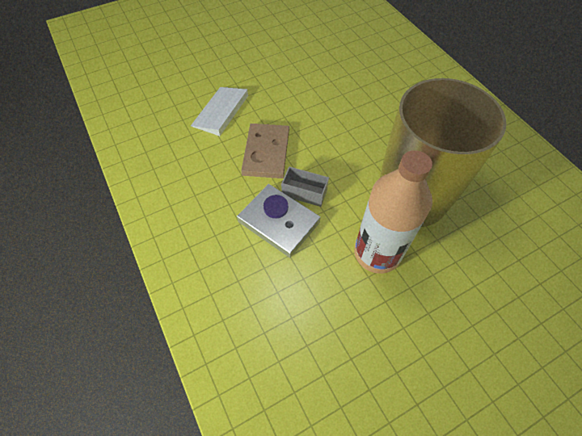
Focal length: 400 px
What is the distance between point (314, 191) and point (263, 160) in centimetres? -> 10.1 centimetres
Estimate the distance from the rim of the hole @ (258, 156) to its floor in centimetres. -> 0.5 centimetres
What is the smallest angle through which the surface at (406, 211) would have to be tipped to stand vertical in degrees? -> 27°
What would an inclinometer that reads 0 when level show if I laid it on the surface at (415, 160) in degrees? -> 0°
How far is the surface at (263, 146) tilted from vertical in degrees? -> 88°
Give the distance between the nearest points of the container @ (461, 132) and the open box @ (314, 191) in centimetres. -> 7.5 centimetres
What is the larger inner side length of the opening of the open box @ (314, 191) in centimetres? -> 6.1 centimetres
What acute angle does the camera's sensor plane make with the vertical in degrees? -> 59°
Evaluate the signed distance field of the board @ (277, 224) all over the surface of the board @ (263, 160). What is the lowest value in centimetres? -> 2.4 centimetres
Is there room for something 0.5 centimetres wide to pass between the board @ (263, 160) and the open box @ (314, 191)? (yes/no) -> Yes
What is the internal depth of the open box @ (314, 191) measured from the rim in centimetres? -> 3.0 centimetres
